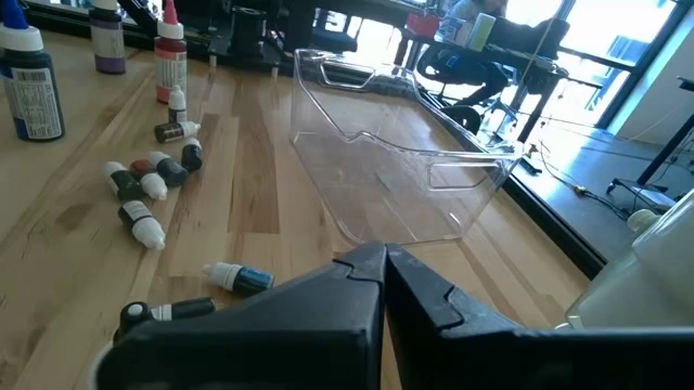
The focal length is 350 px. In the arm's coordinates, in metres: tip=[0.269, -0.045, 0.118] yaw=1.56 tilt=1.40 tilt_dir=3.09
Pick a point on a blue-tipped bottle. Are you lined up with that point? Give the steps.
Blue-tipped bottle: at (240, 278)
Where the gripper would land, going straight down: below the image
Gap right in the image ≈ -0.062 m
Gap up in the image ≈ 0.087 m
Image right, in the arm's axes = (cos(yaw), sin(yaw)) = (cos(1.56), sin(1.56)) = (0.011, 1.000)
Image up, in the arm's axes = (-sin(yaw), cos(yaw)) = (-1.000, 0.011)
Move = gap right × image right + gap up × image up = -0.062 × (0.011, 1.000) + 0.087 × (-1.000, 0.011) = (-0.088, -0.061) m
Target = tip + move = (0.269, -0.045) + (-0.088, -0.061) = (0.181, -0.106) m
Length of the move = √((-0.088)² + (-0.061)²) = 0.107 m
Lined up (within 0.02 m)? 0.107 ≥ 0.02, so no
